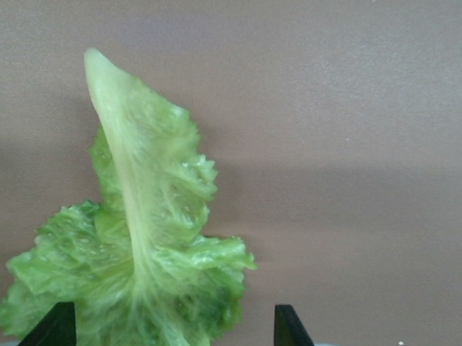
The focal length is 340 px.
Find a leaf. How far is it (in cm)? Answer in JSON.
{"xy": [137, 257], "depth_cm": 13.9}
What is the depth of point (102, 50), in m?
0.148
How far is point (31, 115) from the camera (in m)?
0.152
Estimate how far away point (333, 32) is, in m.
0.154
